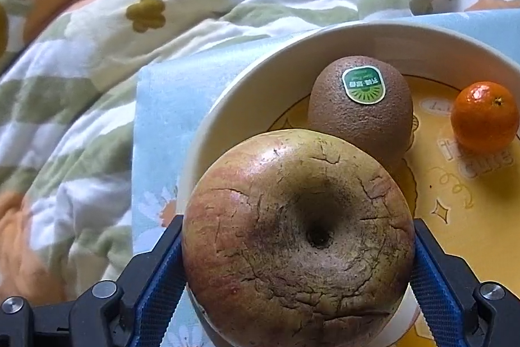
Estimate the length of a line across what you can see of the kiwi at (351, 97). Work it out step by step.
Actual span ≈ 5.0 cm
Opposite edges: (316, 78), (412, 131)
Span in the image = √((412 - 316)² + (131 - 78)²) = 110 px
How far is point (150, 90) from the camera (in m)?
0.21
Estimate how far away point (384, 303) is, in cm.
7.9
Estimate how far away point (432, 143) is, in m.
0.17
